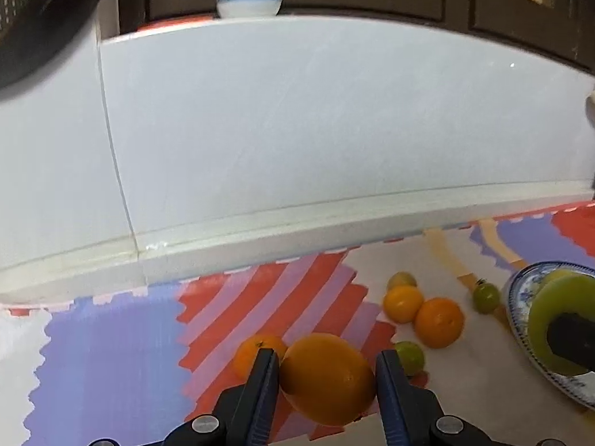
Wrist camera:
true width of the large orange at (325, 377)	0.033 meters.
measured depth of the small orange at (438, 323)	0.262 meters.
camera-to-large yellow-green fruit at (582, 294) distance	0.131 meters.
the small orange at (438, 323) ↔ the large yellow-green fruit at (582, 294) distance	0.138 meters.
